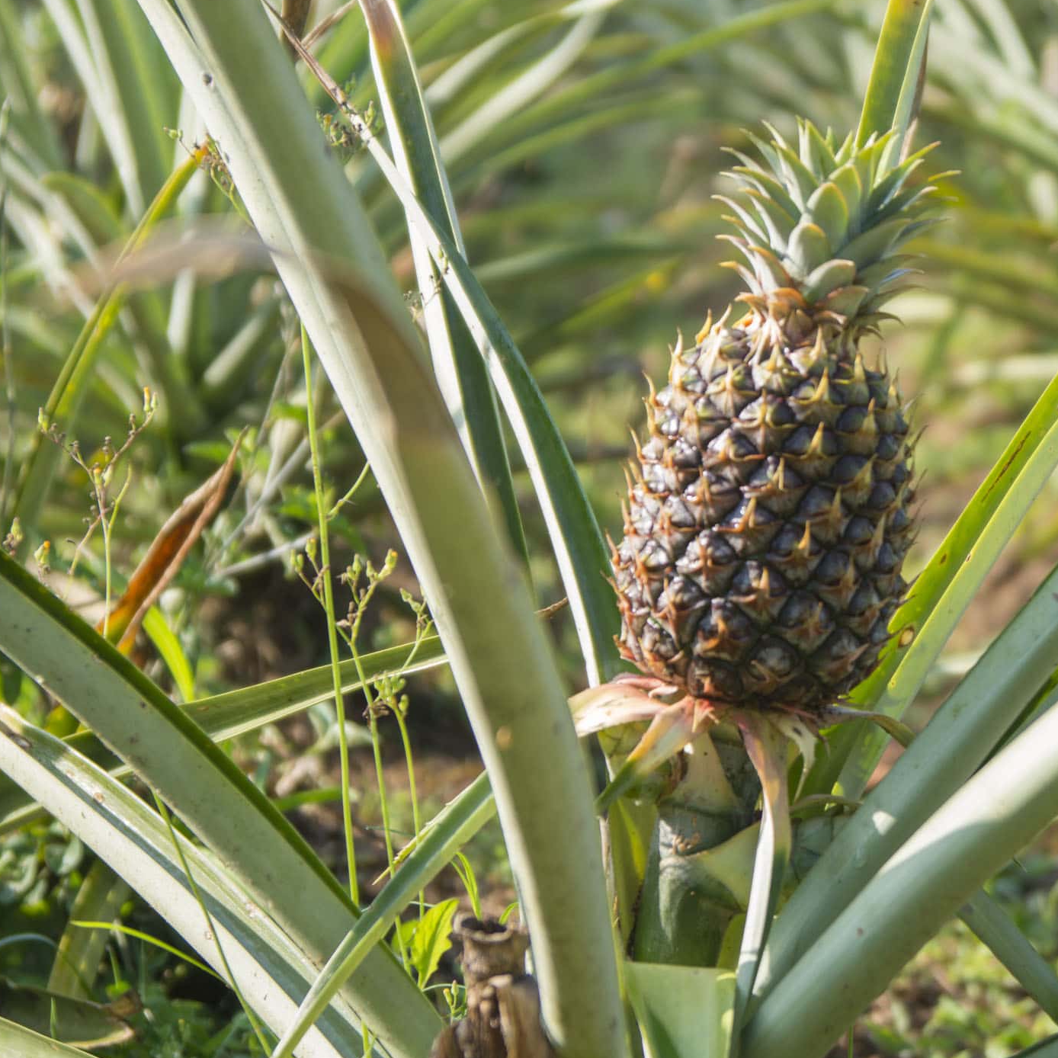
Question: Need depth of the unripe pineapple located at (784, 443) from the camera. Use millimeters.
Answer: Roughly 716 millimeters from the viewpoint.

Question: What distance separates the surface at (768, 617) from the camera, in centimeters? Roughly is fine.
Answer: About 71 centimeters from the camera.

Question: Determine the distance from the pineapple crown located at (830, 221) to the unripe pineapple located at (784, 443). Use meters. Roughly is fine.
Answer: Around 0.10 meters, point to point.

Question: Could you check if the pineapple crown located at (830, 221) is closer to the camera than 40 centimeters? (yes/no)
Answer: no

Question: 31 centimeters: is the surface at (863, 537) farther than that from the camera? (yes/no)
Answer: yes

